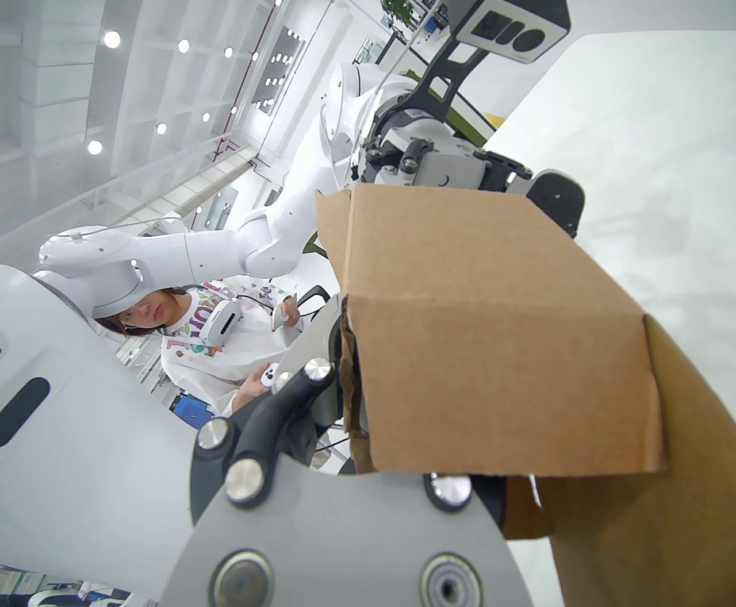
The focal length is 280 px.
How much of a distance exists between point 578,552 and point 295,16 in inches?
276.73

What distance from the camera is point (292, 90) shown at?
5.282 metres

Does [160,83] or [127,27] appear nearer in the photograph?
[127,27]

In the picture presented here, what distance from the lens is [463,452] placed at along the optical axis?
56mm

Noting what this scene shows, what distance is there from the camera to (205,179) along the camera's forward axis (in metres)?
5.614

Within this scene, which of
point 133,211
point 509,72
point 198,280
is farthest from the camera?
point 133,211

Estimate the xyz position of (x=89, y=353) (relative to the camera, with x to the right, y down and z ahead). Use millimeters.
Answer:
(-322, 78, 308)

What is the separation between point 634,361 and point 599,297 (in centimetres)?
1.8

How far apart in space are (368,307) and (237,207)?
6.614 metres

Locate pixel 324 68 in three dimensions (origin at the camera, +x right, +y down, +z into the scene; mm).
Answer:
(-656, -4036, 4886)

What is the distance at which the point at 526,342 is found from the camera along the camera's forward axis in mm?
64

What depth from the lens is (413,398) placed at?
0.060 metres

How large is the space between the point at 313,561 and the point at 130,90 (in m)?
5.805

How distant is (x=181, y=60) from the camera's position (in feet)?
13.495

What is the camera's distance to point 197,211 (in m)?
5.652

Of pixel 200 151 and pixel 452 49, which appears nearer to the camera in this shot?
pixel 452 49

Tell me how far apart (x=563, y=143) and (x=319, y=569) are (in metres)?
0.459

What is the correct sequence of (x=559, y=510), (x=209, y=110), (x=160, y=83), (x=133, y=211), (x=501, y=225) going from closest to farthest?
(x=559, y=510) < (x=501, y=225) < (x=160, y=83) < (x=133, y=211) < (x=209, y=110)

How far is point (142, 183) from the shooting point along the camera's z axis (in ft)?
15.518

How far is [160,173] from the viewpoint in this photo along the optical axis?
4.925m

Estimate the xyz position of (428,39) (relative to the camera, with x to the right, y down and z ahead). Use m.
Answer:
(0.956, -3.438, 3.605)

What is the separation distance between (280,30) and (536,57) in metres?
6.929

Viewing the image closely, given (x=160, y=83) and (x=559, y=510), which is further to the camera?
(x=160, y=83)
